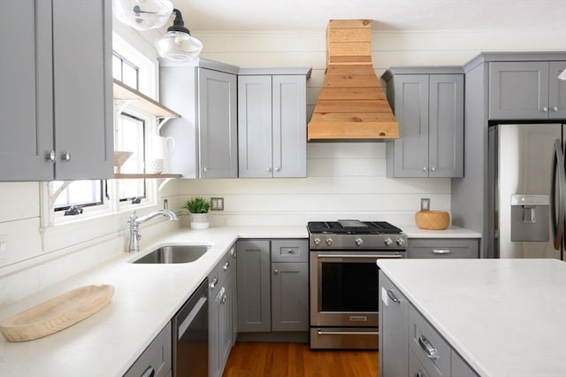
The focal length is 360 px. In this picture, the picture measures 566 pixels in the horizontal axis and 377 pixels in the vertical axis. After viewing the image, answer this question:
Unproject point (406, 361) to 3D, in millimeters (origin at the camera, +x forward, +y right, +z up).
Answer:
(1468, 508, -712)

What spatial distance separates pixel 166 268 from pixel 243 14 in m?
2.30

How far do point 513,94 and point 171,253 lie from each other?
115 inches

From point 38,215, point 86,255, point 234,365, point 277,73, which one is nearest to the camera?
point 38,215

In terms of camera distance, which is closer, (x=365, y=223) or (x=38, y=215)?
(x=38, y=215)

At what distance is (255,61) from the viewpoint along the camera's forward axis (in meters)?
3.50

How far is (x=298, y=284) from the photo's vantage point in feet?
9.71

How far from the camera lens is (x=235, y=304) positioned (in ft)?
9.55

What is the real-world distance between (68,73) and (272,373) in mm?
2270

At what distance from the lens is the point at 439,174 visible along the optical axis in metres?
3.20

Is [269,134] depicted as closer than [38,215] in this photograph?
No

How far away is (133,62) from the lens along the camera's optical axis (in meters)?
2.69

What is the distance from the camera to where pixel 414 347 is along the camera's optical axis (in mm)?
1376

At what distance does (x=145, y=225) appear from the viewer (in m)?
2.64

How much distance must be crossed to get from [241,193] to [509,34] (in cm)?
302

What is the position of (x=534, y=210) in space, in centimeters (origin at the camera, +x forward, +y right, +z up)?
(270, 191, -16)

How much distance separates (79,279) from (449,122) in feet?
9.99

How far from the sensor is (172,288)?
4.91ft

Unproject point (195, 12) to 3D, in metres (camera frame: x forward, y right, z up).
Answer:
(3.05, -0.75, 1.50)

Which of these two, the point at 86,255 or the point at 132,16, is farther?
the point at 86,255

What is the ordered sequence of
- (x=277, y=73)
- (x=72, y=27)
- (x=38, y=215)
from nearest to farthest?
(x=72, y=27) < (x=38, y=215) < (x=277, y=73)

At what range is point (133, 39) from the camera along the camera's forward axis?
2.48 m

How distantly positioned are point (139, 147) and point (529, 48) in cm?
371
